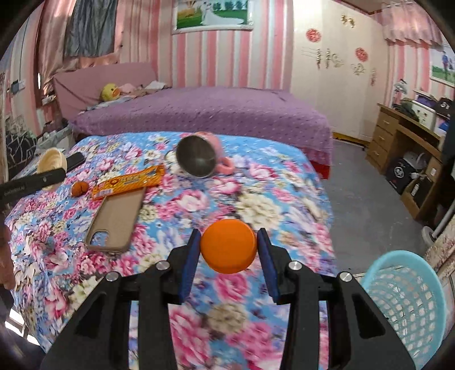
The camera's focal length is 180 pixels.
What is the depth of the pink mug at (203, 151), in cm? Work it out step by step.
Actual size ≈ 7.8 cm
Edges: (201, 131), (207, 176)
Size in the image = √((207 - 201)² + (176 - 131)²) = 45 px
Distance from the camera = focal length × actual size / size in the image = 180 × 7.8 / 45 = 31.2 cm
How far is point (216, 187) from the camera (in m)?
0.281
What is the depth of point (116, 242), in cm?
18.4
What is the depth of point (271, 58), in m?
2.134
